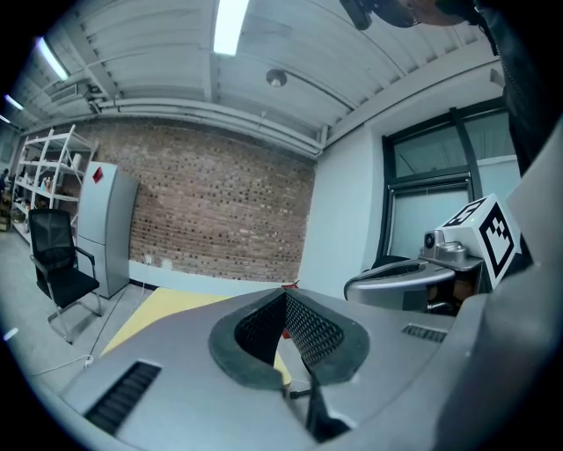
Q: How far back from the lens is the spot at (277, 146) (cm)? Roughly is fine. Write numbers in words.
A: One hundred ninety-nine centimetres.
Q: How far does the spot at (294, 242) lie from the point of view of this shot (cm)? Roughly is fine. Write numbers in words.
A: Two hundred thirteen centimetres.
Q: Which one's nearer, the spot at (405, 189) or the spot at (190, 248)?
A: The spot at (405, 189).
